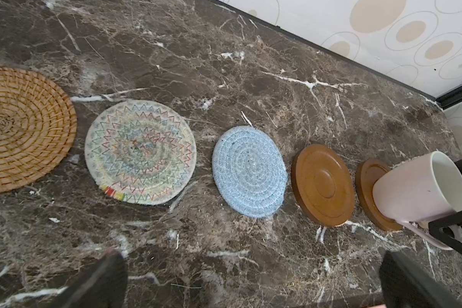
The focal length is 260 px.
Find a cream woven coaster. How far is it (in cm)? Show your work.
Position in the image: (140, 152)
Edges: (134, 203), (146, 100)
Size in pixels = sqrt((146 - 134)^2 + (203 - 100)^2) = 104 px
Physical size: about 10.2 cm
Depth = focal length * physical size / size in pixels = 260 * 10.2 / 104 = 25.5 cm
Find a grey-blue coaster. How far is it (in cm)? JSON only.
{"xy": [250, 171], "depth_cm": 31.9}
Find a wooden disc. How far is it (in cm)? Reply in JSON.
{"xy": [321, 184], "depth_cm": 36.8}
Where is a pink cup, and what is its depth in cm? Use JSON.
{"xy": [416, 194], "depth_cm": 34.6}
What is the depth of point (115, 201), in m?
0.240
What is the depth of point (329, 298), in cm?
30.9
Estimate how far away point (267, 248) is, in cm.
29.7
